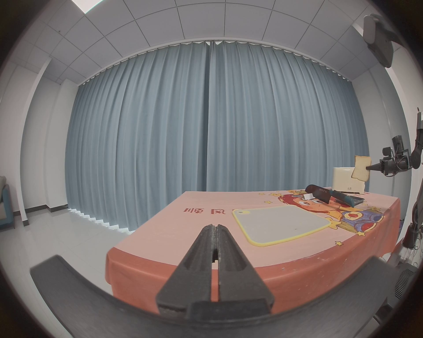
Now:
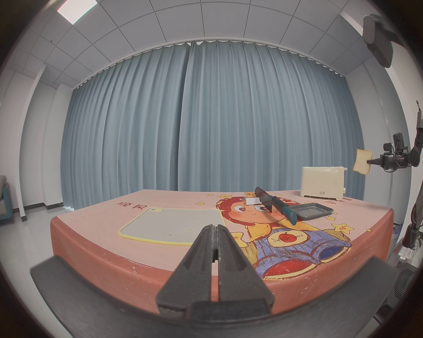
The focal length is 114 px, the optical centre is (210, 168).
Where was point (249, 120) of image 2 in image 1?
[272, 122]
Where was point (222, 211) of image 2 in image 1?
[297, 206]
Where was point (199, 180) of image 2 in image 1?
[228, 181]
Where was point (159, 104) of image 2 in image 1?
[183, 102]
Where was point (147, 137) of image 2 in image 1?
[170, 136]
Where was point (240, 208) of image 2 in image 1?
[304, 203]
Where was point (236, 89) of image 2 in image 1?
[259, 91]
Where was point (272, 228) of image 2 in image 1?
[340, 212]
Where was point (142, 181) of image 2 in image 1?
[165, 183]
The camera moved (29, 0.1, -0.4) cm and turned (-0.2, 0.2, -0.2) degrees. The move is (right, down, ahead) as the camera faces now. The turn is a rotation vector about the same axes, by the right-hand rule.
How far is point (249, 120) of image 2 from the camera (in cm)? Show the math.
In image 1: (272, 122)
Lens distortion: too large to triangulate
Depth ≈ 116.4 cm
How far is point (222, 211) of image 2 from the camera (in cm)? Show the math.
In image 1: (297, 206)
Lens distortion: too large to triangulate
Depth ≈ 37.2 cm
